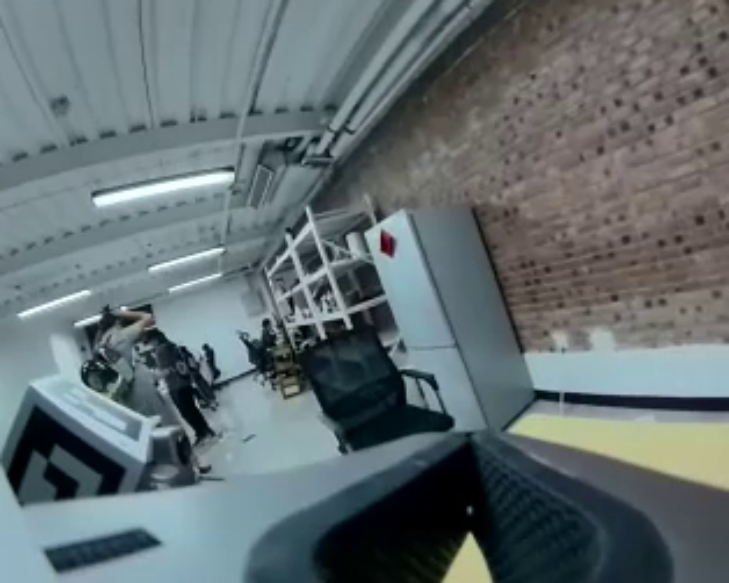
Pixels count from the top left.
- measured depth of the table located at (683, 458): 0.4 m
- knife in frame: no
